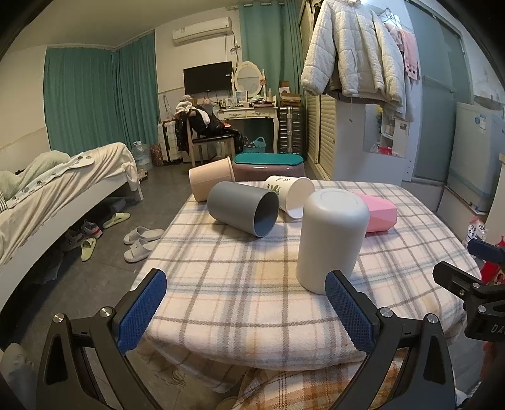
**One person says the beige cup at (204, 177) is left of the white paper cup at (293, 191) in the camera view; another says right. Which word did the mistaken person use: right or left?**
Right

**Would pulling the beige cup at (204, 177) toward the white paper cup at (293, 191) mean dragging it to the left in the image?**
No

